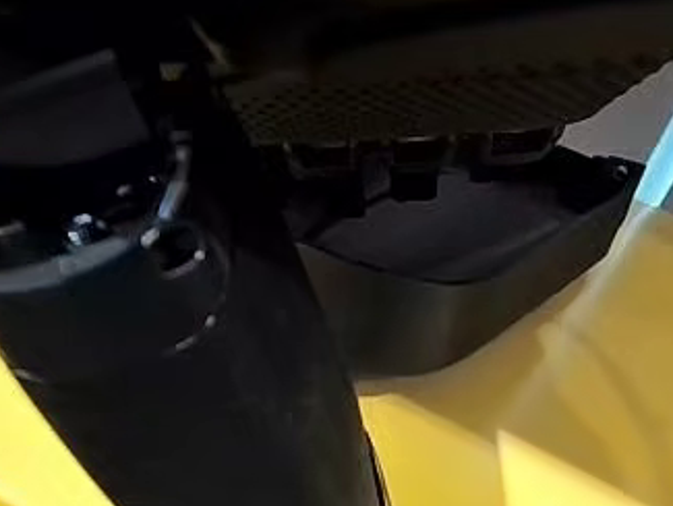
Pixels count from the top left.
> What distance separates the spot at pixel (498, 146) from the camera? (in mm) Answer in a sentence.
In this image, the depth of the spot at pixel (498, 146) is roughly 128 mm.
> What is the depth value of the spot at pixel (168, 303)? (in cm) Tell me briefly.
The spot at pixel (168, 303) sits 5.4 cm from the camera.
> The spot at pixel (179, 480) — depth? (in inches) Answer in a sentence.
From where the picture was taken, the spot at pixel (179, 480) is about 2.4 in away.
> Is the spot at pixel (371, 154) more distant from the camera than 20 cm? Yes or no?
no
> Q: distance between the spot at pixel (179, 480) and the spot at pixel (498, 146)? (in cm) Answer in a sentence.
The spot at pixel (498, 146) lies at a distance from the spot at pixel (179, 480) of about 9.3 cm.
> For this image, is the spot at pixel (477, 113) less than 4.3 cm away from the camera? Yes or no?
no
